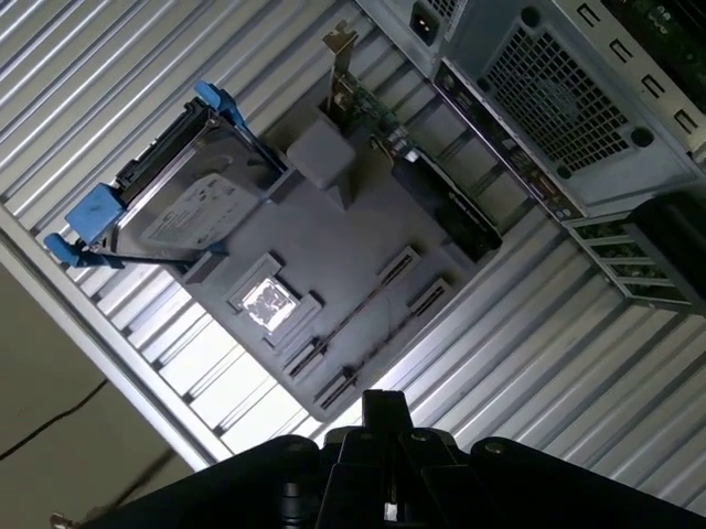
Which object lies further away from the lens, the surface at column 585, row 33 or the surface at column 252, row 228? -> the surface at column 252, row 228
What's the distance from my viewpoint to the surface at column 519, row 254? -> 368 mm
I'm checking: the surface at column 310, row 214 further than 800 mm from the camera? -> no
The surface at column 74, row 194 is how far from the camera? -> 376 mm
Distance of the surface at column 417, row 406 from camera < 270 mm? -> no
